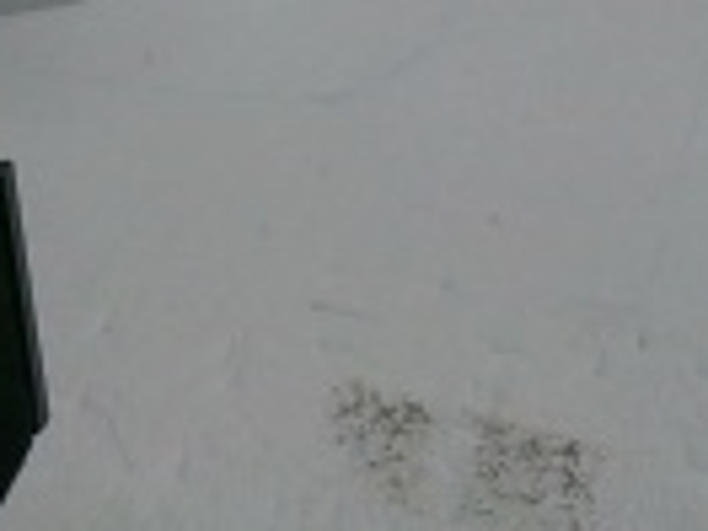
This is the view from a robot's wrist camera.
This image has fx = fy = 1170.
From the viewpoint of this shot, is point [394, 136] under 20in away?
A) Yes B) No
A) Yes
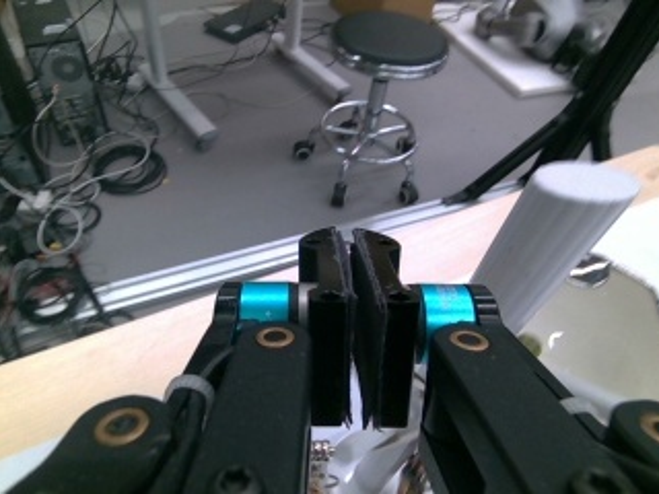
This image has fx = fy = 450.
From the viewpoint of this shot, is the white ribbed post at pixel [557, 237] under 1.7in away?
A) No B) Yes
A) No
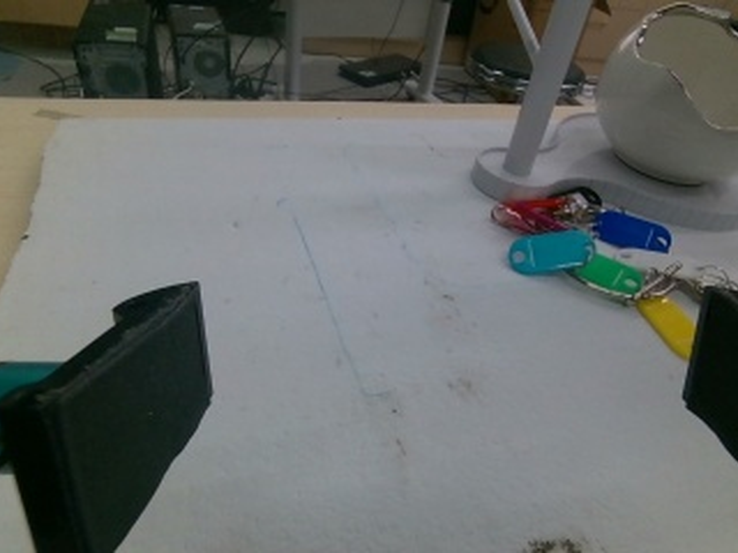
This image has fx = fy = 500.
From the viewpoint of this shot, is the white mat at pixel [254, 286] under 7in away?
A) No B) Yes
A) No
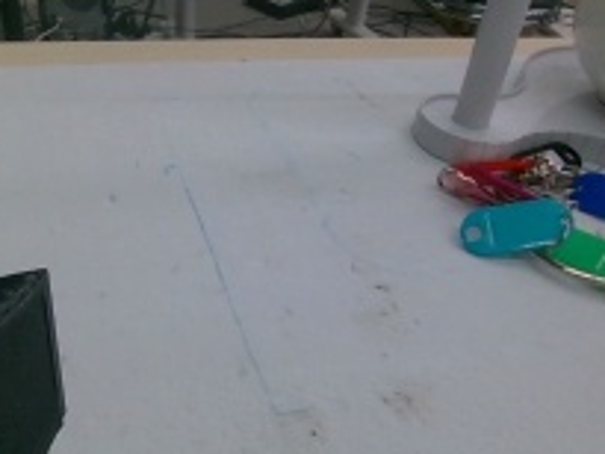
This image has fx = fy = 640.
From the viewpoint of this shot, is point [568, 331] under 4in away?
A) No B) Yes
A) No
